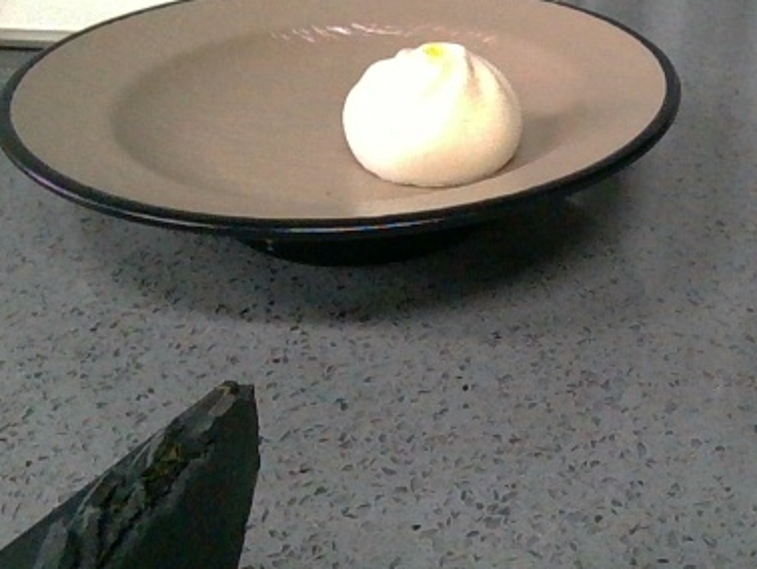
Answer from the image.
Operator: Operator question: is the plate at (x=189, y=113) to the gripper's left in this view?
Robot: yep
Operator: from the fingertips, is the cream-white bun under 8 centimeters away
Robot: nope
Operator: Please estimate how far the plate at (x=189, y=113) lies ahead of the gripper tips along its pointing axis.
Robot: approximately 20.1 centimeters
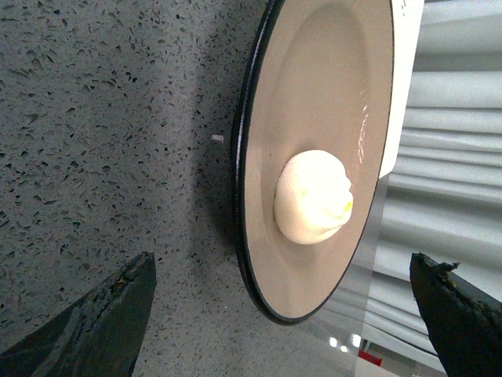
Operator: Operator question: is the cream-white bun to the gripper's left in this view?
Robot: nope
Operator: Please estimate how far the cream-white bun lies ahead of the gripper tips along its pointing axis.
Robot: approximately 7.2 centimeters
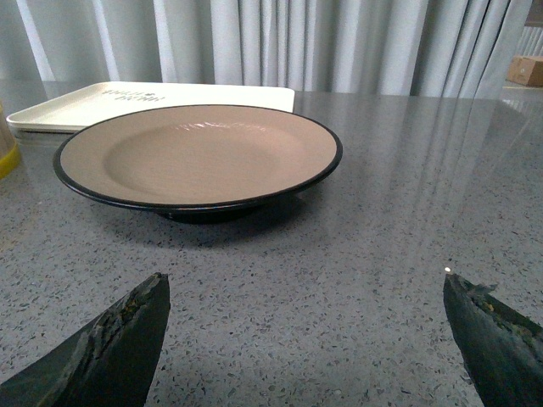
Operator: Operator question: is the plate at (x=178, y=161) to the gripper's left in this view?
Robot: yep
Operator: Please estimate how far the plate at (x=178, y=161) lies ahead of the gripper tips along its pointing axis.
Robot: approximately 21.5 centimeters
